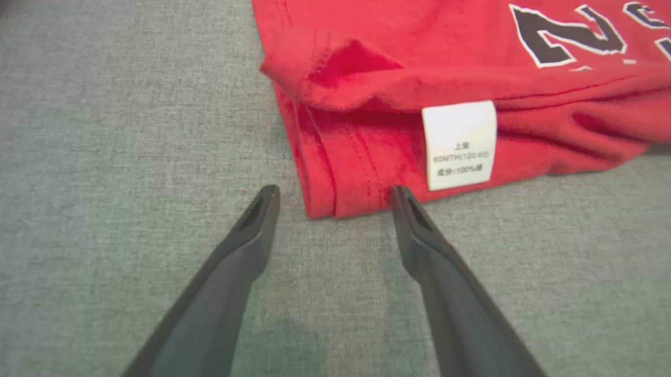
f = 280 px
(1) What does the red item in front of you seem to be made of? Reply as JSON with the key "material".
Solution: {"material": "cotton fabric"}
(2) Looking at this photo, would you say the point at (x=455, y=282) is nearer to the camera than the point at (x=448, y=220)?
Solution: Yep.
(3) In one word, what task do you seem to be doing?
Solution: Folding
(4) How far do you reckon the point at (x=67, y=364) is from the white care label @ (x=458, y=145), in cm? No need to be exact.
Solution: 15
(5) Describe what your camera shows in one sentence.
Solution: Two dark gripper fingers point toward a crumpled red garment with a white label and black-and-white lettering, lying on a grey fabric-like surface.
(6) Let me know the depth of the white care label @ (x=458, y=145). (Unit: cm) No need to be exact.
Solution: 10
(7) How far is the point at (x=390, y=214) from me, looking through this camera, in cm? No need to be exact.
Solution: 11
